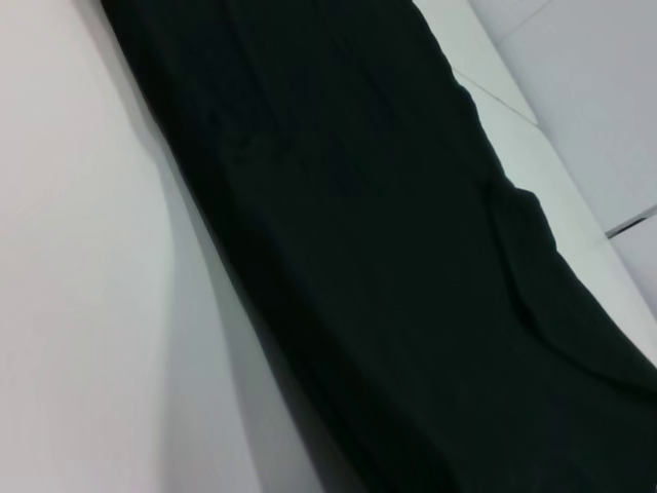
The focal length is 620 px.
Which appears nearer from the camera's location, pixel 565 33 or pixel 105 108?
pixel 105 108

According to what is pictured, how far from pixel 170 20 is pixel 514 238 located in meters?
0.34

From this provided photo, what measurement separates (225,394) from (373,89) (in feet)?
1.10

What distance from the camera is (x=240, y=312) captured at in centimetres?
25.7

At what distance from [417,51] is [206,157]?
0.41m

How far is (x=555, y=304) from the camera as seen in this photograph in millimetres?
513

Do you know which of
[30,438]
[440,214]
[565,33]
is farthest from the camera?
[565,33]

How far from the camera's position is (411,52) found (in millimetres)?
620

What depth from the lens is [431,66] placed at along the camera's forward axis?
0.65 metres

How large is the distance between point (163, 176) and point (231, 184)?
3.0 cm

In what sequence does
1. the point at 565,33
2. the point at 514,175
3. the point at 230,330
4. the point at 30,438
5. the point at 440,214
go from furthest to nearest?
1. the point at 565,33
2. the point at 514,175
3. the point at 440,214
4. the point at 230,330
5. the point at 30,438

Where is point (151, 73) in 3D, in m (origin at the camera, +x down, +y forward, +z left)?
(-0.081, 0.291, 0.078)

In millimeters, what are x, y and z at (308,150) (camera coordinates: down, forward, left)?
(-58, 364, 8)

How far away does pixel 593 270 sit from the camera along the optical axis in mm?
763

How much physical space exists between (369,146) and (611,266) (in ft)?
1.85

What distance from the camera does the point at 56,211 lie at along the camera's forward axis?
0.22 meters

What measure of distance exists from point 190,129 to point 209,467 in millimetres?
151

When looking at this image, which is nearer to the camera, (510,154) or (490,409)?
(490,409)

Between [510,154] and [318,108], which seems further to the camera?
[510,154]

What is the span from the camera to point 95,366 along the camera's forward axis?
0.640 ft

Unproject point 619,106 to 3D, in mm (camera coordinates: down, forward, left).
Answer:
(-213, 938, -442)

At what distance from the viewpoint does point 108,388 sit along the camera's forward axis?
0.19 metres

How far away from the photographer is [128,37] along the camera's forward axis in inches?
11.58
